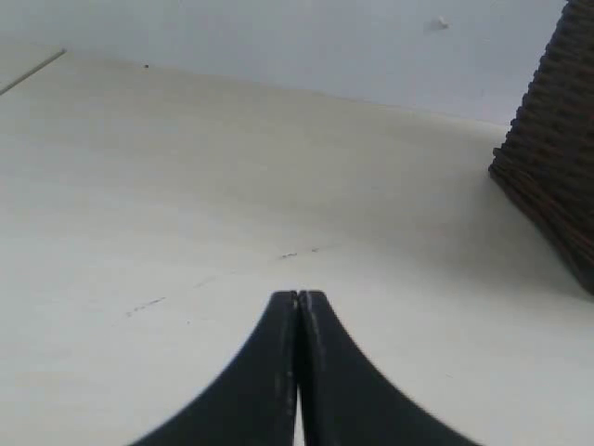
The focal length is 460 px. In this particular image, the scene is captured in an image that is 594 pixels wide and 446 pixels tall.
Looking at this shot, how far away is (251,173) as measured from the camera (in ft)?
1.562

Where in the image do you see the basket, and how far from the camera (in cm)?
[557, 177], 46.6 cm

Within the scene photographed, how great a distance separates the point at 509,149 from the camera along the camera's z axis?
1.673 ft

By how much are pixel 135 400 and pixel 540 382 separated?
10.45 inches

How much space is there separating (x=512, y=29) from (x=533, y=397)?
464 millimetres

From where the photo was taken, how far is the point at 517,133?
495 millimetres

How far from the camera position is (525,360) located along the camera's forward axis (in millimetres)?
329

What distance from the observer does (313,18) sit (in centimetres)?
60.2

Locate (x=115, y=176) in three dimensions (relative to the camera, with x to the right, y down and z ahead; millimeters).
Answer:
(-172, -25, 439)

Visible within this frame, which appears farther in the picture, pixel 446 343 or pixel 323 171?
pixel 323 171

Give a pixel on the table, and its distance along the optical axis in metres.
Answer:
(187, 185), 0.444 metres

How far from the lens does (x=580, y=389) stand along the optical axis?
31.5cm

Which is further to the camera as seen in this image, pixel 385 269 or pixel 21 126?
pixel 21 126

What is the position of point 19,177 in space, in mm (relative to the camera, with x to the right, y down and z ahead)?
(-249, -23, 418)

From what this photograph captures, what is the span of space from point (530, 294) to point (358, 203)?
169 millimetres

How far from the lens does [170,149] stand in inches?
19.38

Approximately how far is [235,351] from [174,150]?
26.1 cm

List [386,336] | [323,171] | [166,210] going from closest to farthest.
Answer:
[386,336] < [166,210] < [323,171]

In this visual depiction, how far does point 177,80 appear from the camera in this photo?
0.639 metres
